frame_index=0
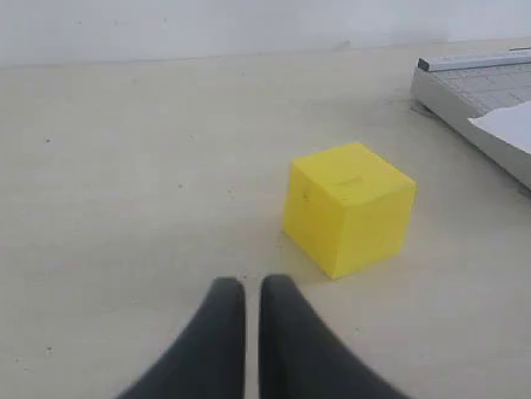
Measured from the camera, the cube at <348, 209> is 358 mm away.
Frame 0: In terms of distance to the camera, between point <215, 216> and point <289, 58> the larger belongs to point <289, 58>.
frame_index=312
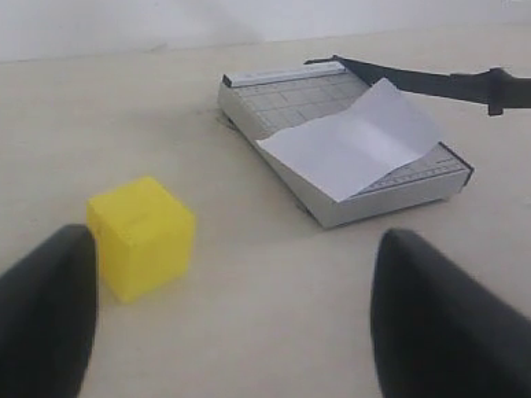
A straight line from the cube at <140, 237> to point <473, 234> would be 346 mm long.
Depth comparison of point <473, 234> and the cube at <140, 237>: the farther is point <473, 234>.
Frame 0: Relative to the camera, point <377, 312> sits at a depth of 365 mm.
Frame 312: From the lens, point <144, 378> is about 475 mm away.
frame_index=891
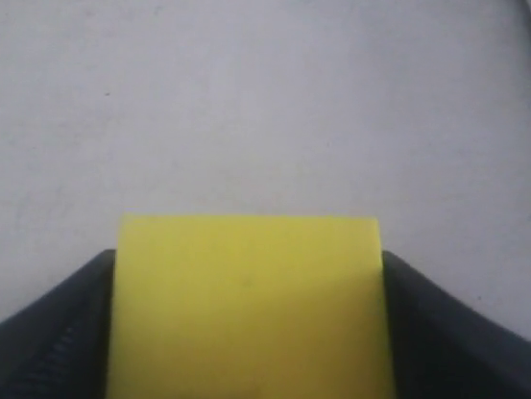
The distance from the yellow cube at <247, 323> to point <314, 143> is 113 mm.
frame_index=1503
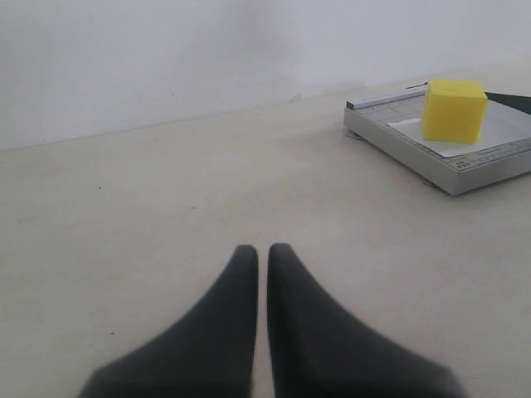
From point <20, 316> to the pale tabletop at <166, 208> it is 176 mm.
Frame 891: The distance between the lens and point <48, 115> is 185 mm.
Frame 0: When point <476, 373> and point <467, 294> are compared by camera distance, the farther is point <467, 294>.
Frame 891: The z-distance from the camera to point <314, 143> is 195 mm.
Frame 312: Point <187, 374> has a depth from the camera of 484 mm.
